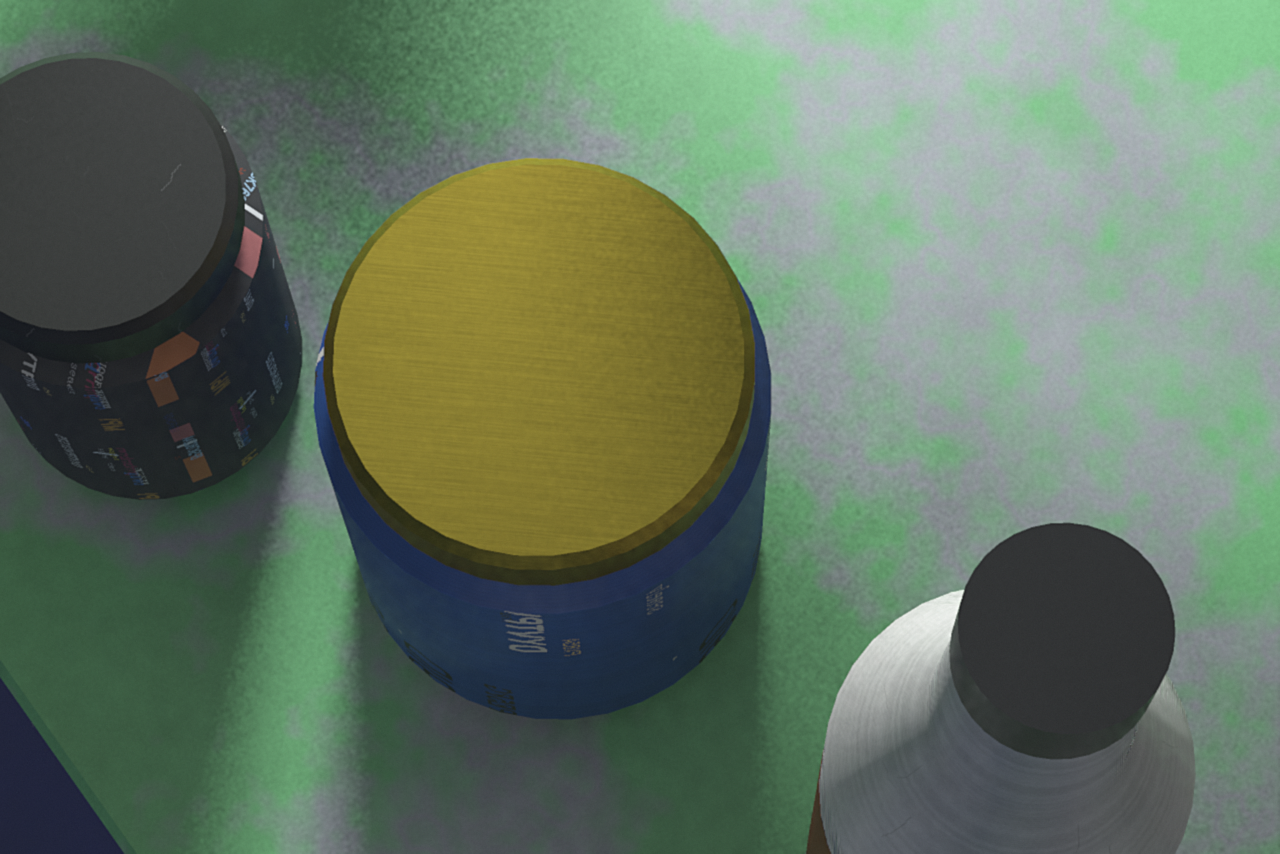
Prompt: Please tell me the depth of point (802, 467) as seen from the camera. Give it in centimetres.
Response: I'd estimate 75.9 centimetres.

Prompt: From this vantage point, how far off is the jar at pixel (136, 281)? Give it in centimetres.
Response: Roughly 66.5 centimetres.

Prompt: Estimate the real-world distance between the jar at pixel (136, 281) and the bottle at pixel (1016, 714). Give it in centimetres.
Response: My estimate is 22.1 centimetres.

Prompt: How distant is point (726, 739) from point (802, 467)? Give it in centimetres.
Response: Roughly 5.9 centimetres in a straight line.

